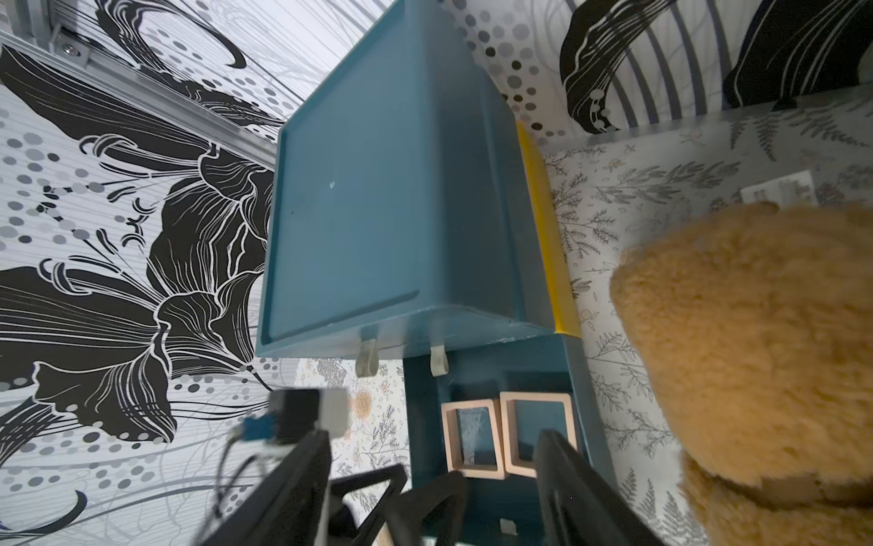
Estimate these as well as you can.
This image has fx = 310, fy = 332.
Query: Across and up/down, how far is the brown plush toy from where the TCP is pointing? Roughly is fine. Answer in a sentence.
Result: Jog 137 mm right and 18 mm up.
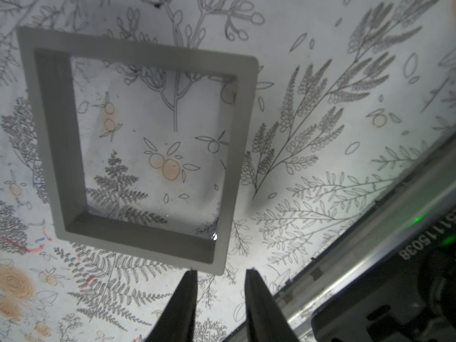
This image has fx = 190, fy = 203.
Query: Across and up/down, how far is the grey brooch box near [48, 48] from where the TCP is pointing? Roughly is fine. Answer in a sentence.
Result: Jog 80 mm left and 96 mm up.
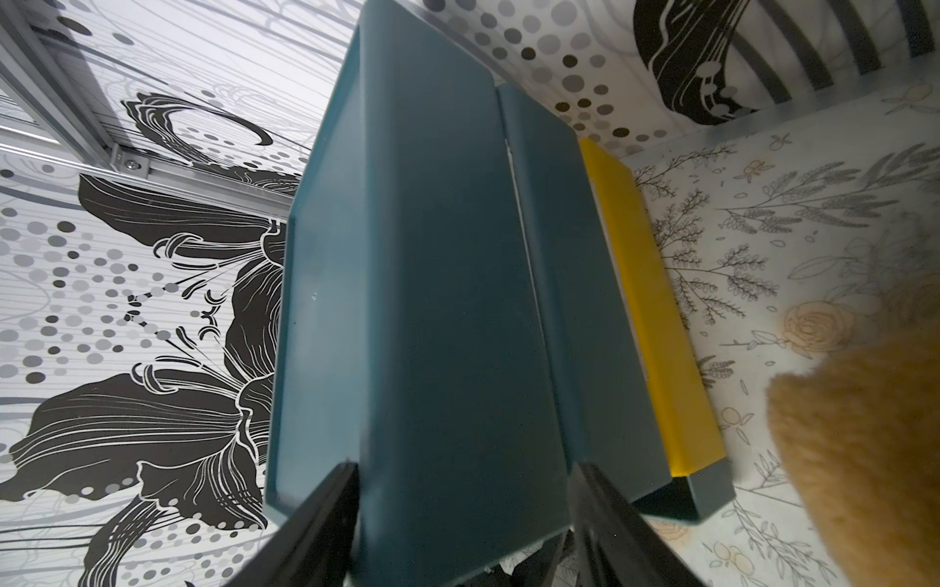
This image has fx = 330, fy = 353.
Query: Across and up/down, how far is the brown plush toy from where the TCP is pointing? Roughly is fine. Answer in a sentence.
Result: Jog 107 mm right and 19 mm up.
